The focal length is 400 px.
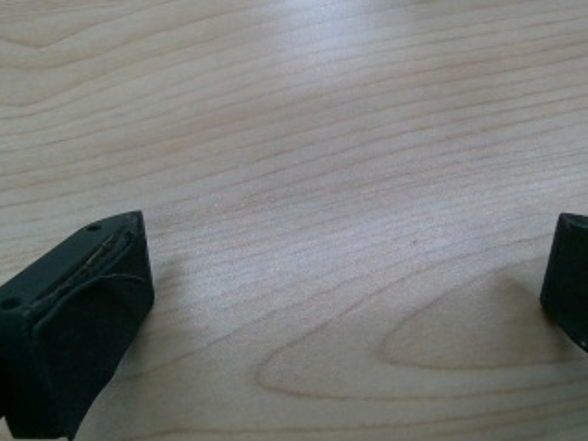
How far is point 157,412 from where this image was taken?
0.291 feet

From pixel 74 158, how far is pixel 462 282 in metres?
0.11

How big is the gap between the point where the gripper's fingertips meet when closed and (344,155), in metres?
0.02

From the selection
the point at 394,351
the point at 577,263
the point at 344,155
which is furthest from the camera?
the point at 344,155

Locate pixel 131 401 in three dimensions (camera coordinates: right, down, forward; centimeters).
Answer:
(-3.6, 4.0, 8.9)

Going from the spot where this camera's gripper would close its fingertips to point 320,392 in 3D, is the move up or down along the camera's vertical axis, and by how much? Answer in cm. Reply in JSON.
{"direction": "down", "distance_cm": 3.7}

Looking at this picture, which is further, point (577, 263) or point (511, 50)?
point (511, 50)

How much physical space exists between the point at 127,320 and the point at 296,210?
49 mm

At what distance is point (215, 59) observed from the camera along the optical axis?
12.8 cm

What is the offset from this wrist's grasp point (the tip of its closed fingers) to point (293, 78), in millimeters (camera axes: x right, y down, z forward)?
(-13, -46, 13)

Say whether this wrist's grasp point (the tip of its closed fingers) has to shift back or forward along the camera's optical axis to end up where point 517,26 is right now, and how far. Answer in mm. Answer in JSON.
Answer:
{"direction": "forward", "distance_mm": 20}

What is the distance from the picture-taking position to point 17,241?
0.345 ft

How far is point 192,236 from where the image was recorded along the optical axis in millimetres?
104

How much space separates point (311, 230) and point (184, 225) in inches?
1.31

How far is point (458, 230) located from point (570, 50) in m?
0.08

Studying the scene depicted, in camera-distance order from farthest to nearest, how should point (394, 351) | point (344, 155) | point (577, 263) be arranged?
point (344, 155) > point (394, 351) > point (577, 263)

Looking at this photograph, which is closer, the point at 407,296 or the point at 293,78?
the point at 407,296

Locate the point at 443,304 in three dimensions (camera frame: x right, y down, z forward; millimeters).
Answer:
(36, 20, 96)

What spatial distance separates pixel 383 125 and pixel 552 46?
0.216 ft

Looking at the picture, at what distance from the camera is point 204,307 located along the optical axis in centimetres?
9.7

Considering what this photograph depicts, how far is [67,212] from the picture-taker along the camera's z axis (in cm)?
10.8

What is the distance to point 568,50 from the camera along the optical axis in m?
0.13

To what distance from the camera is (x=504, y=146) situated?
11.2 centimetres

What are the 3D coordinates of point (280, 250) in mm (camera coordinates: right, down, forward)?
(-3, 8, 102)

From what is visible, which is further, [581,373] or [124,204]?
[124,204]

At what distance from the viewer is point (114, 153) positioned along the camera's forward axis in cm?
11.5
